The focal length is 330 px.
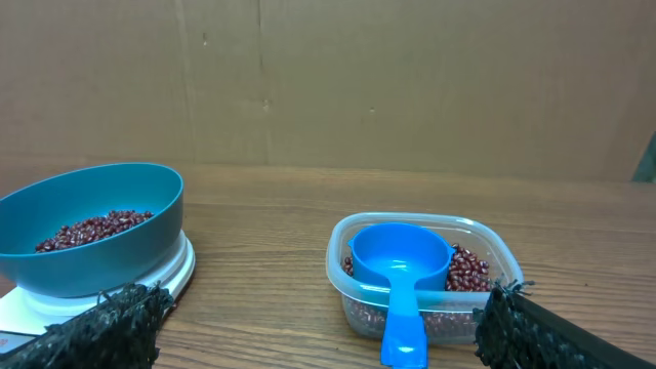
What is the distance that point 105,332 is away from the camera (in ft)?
0.237

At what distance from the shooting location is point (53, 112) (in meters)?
0.661

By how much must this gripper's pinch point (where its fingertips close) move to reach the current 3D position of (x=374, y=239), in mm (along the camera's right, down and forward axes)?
(50, 22, 237)

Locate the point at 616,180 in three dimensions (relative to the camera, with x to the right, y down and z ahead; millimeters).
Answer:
(525, -3, 592)

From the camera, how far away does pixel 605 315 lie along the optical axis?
0.322 meters

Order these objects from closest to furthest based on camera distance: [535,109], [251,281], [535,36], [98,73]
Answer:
[251,281]
[535,36]
[535,109]
[98,73]

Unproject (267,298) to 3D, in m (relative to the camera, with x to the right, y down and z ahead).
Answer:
(-0.060, 0.120, 0.342)

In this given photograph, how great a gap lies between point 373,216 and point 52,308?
0.979 ft

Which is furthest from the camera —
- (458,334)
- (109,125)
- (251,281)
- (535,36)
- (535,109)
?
(109,125)

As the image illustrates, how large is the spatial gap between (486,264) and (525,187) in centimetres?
33.1

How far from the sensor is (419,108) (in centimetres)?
57.8

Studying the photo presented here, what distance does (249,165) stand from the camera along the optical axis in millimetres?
652

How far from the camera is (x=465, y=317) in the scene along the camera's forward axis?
0.257 metres

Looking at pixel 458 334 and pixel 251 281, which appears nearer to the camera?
pixel 458 334

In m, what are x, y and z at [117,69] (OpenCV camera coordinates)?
(-0.383, -0.209, 0.609)

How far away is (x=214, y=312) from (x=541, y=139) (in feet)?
1.917

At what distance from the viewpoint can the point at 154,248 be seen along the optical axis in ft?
0.973

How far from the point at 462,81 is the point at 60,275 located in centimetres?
57.8

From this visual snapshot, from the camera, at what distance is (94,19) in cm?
57.6

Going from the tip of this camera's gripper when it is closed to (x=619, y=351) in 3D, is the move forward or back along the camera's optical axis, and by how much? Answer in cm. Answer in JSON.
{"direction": "back", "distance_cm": 3.3}

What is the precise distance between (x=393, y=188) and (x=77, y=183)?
440 mm

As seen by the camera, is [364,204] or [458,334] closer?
[458,334]

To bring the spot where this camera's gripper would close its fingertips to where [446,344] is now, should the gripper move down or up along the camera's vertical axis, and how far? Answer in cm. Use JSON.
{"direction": "down", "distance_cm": 10.8}

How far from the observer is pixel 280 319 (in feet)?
1.042

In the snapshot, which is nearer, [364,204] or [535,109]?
[364,204]

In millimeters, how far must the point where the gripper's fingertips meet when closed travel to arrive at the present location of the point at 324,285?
275

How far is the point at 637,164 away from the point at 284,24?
0.655 metres
